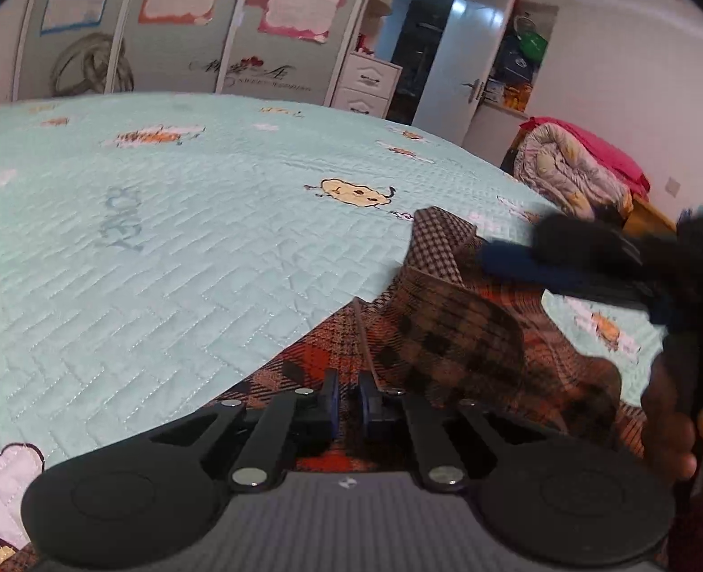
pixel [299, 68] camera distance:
166 centimeters
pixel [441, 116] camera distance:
249 centimeters
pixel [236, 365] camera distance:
16 centimeters
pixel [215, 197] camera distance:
30 centimeters
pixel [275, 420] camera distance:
9 centimeters
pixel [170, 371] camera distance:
14 centimeters
